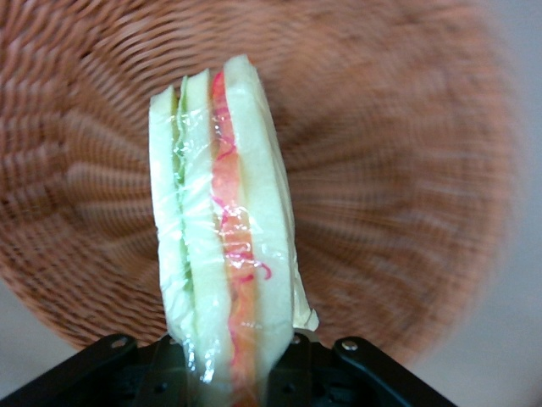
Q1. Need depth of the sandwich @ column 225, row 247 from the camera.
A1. ~10.7 cm

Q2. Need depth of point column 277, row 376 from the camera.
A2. ~9.2 cm

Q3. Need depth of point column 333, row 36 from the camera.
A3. ~17.1 cm

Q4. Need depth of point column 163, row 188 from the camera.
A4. ~11.1 cm

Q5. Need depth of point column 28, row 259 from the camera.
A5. ~21.2 cm

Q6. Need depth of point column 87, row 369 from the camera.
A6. ~10.1 cm

